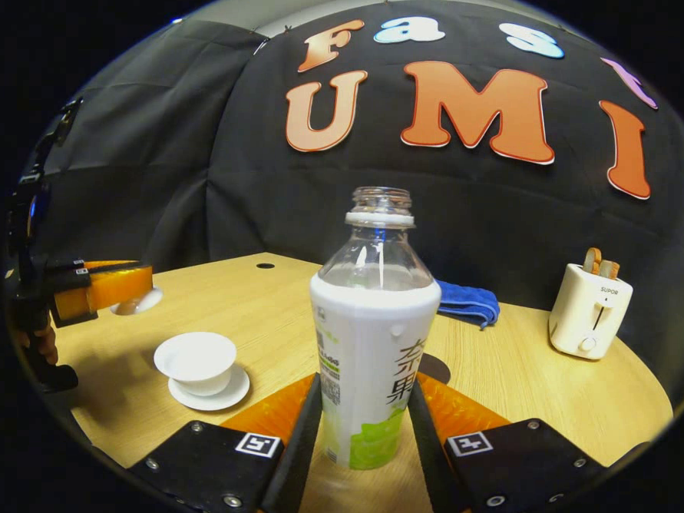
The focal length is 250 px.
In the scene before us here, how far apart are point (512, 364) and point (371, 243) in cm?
28.9

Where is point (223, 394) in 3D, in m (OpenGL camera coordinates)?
(-0.108, -0.134, -0.168)

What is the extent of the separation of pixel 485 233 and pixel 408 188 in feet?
0.632

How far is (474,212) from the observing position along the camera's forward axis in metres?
0.429

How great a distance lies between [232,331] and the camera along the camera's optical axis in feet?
0.998

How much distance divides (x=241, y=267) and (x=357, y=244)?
1.971 ft

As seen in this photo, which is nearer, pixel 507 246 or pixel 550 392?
pixel 550 392

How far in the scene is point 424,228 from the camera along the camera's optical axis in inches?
19.53

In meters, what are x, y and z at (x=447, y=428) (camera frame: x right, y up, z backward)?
(0.040, -0.077, -0.068)

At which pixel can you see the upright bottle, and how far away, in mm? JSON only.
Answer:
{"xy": [374, 326], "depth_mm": 80}

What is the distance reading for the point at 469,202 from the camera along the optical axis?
431 millimetres

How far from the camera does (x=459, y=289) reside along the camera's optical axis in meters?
0.418

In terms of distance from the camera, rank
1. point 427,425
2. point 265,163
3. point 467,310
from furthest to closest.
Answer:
1. point 265,163
2. point 467,310
3. point 427,425

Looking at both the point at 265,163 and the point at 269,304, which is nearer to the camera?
the point at 269,304

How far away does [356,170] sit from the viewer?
549 mm

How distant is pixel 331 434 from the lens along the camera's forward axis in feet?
0.366

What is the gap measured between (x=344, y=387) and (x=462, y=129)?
1.735ft

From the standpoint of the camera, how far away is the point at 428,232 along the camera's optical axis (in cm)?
49.2
